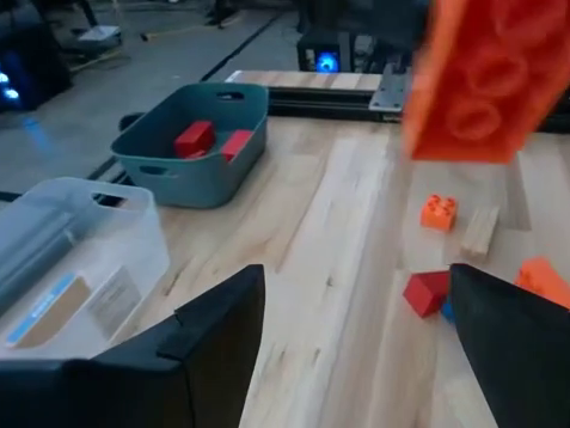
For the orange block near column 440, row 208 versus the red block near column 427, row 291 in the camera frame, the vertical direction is up.
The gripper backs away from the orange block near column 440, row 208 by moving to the left.
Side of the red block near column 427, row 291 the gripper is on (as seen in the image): left
